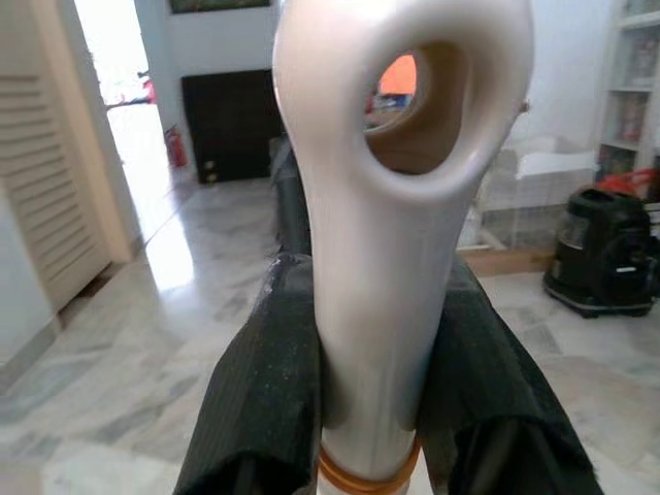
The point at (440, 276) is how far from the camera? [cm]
That's 6.0cm.
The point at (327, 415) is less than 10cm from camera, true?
Yes.
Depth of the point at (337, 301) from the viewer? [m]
About 0.061m from the camera.
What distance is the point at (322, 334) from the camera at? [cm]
That's 6.7cm.
